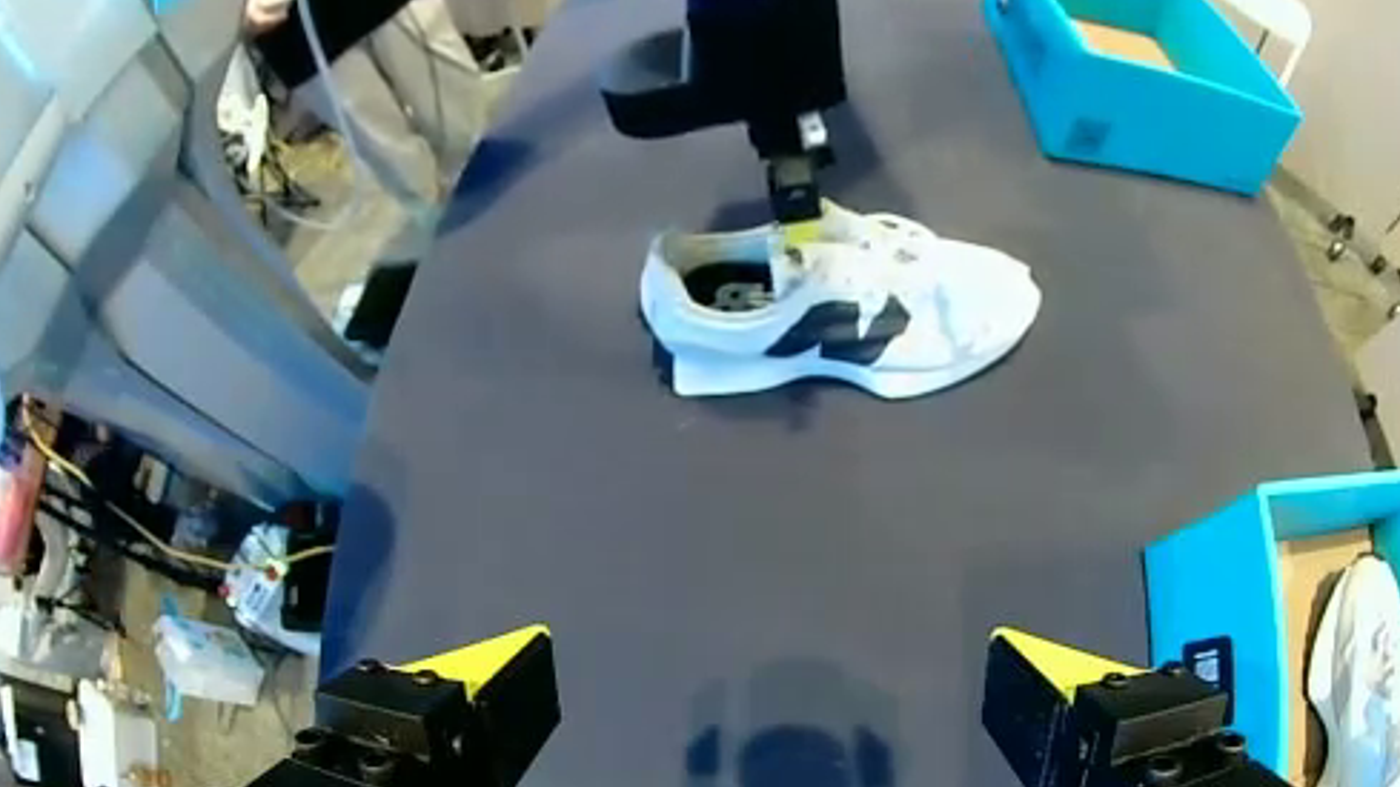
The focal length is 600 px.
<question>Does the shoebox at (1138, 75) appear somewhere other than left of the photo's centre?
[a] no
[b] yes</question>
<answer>b</answer>
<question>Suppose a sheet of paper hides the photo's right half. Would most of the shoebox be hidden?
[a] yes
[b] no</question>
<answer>a</answer>
